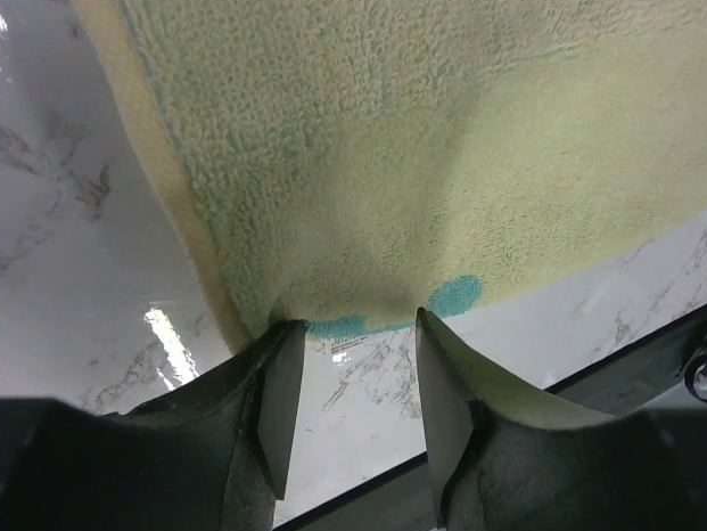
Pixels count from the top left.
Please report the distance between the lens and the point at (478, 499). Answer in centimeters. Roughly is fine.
About 7 cm
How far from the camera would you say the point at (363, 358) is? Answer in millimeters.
About 188 mm
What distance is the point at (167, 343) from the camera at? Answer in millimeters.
About 140 mm
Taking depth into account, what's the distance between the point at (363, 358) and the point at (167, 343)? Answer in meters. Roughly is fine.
About 0.08 m
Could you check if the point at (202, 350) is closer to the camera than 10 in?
Yes
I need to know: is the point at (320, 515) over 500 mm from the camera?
No
